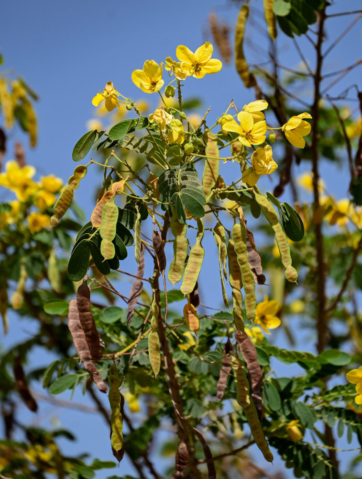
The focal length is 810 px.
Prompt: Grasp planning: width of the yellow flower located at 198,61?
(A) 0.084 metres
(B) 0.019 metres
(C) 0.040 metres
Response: C

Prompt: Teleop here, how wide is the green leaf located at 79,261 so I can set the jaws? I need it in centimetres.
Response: 1.7 centimetres

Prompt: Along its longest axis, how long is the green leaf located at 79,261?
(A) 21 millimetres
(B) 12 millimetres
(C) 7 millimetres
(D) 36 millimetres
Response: D

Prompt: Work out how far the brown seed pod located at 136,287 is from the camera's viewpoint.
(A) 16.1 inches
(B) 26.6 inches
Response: B

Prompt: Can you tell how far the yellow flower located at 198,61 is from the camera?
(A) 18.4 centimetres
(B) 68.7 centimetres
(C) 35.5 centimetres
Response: B

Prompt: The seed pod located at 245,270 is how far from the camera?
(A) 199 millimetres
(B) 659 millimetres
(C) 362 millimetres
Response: B

